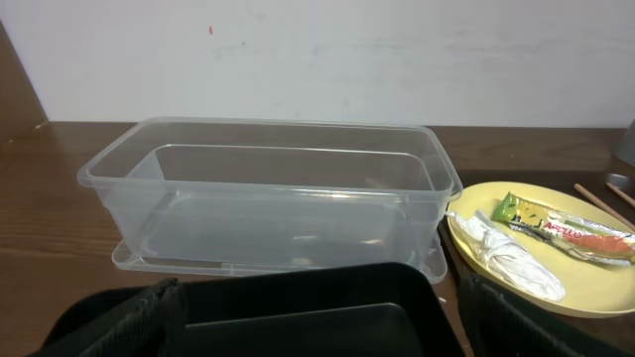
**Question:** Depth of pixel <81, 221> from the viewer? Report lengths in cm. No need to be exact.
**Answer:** From the viewpoint of this photo, pixel <81, 221> is 37cm away.

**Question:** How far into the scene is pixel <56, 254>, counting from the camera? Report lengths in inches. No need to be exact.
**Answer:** The distance from the camera to pixel <56, 254> is 13in.

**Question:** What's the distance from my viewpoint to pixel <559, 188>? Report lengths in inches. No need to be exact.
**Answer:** Pixel <559, 188> has a depth from the camera of 17in.

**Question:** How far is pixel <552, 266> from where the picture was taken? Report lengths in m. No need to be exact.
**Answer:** Looking through the camera, pixel <552, 266> is about 0.31m away.

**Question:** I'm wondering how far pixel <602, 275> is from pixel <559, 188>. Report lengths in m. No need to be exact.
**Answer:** The distance separating pixel <559, 188> and pixel <602, 275> is roughly 0.15m.

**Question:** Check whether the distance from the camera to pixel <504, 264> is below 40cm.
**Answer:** Yep

